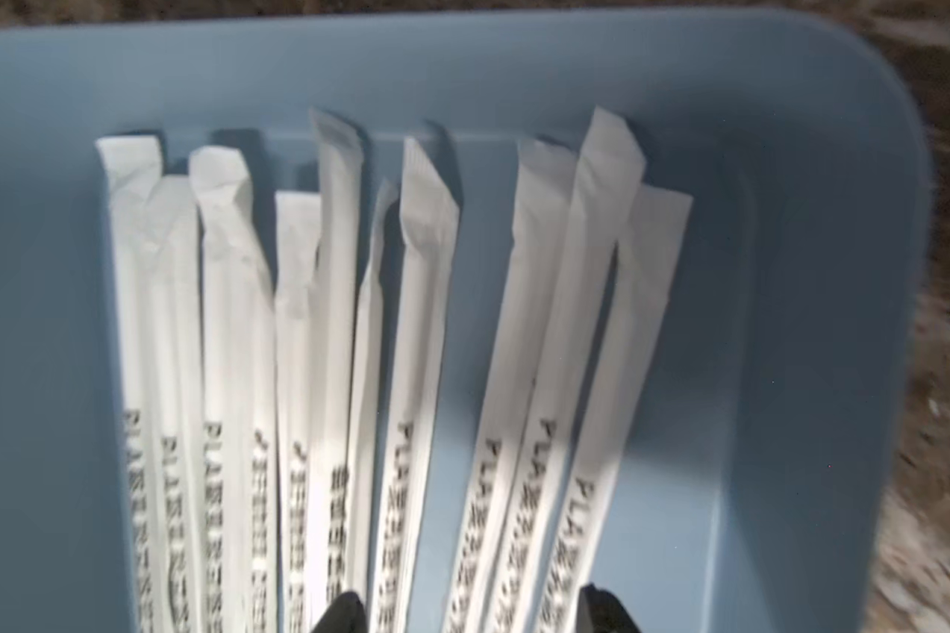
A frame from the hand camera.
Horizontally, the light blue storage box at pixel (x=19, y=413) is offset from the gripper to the left.
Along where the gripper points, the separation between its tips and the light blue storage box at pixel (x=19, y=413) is 3 centimetres.
